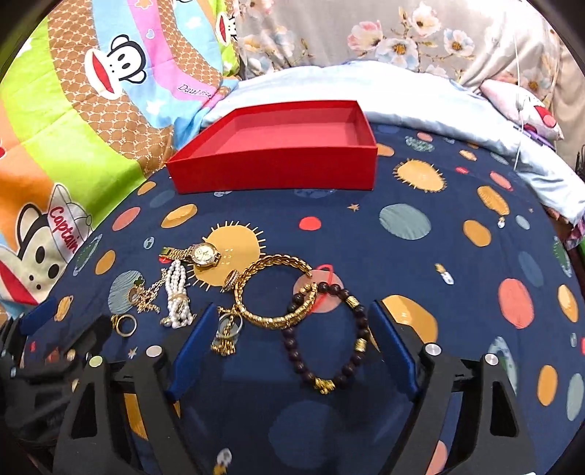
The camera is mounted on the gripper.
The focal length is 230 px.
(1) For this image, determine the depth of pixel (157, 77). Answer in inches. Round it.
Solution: ~16 inches
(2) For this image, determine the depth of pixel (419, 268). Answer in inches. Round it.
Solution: ~6 inches
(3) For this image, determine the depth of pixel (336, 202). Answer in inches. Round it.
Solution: ~8 inches
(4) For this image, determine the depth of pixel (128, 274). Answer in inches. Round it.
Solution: ~7 inches
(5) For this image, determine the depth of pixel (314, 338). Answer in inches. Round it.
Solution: ~5 inches
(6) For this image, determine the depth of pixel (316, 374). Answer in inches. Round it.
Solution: ~5 inches
